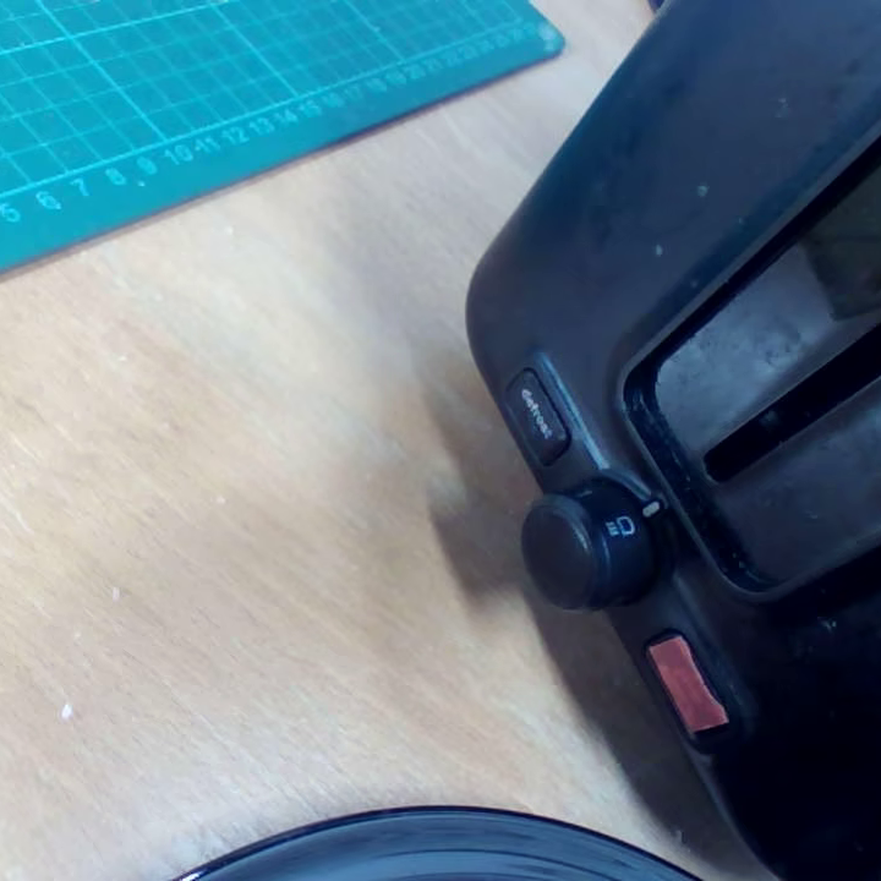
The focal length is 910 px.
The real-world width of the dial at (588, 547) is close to 36mm.
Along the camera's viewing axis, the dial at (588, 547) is 247mm out.
